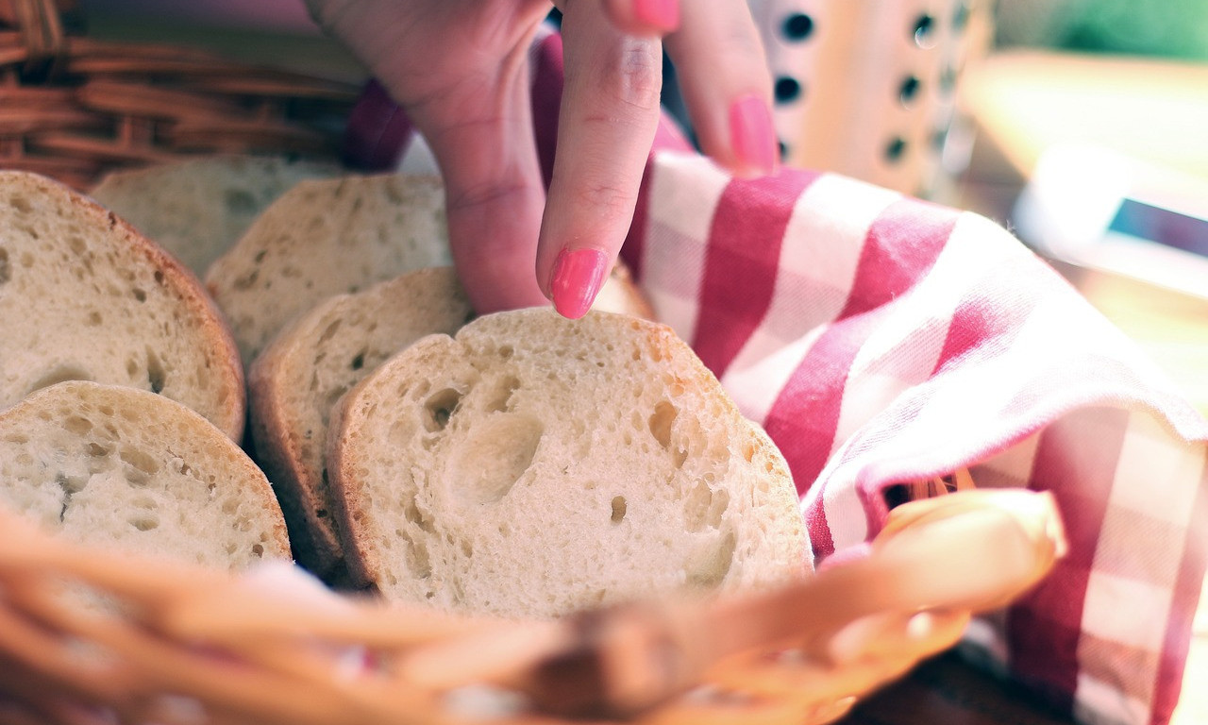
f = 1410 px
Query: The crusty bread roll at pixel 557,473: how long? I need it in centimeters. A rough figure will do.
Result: Looks like 9 centimeters.
